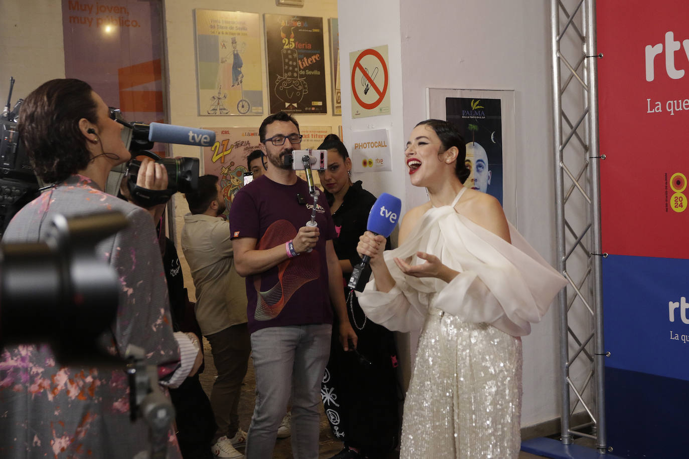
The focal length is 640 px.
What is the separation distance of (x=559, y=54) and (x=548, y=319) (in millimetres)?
1575

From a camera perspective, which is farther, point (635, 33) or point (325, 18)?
point (325, 18)

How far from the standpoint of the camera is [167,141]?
5.82ft

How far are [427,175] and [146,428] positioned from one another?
1463 mm

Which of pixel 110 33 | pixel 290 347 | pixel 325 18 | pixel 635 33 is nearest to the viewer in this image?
pixel 290 347

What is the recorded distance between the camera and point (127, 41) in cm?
569

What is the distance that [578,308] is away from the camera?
398 centimetres

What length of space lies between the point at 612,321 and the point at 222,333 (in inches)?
85.9

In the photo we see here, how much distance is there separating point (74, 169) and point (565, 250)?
2.98 meters

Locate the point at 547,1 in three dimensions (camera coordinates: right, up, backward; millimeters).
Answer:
(1227, 1379, -3863)

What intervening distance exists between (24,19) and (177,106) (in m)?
1.38

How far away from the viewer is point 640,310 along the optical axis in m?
3.33

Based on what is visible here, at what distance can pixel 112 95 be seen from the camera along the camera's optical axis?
5.64 m

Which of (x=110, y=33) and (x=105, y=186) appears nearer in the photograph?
(x=105, y=186)

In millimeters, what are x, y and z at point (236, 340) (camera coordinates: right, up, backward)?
(-629, -650, -3736)

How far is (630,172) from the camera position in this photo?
3430 millimetres

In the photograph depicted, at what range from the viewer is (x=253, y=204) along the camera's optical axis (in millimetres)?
2887

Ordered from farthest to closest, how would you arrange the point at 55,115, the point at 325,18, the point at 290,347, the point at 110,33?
the point at 325,18 → the point at 110,33 → the point at 290,347 → the point at 55,115

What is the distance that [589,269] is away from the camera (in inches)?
146

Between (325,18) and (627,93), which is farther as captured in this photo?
(325,18)

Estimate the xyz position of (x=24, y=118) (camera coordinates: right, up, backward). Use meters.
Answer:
(-0.75, 0.26, -1.49)

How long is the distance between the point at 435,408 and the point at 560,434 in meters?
1.90

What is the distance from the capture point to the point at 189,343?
5.29 ft
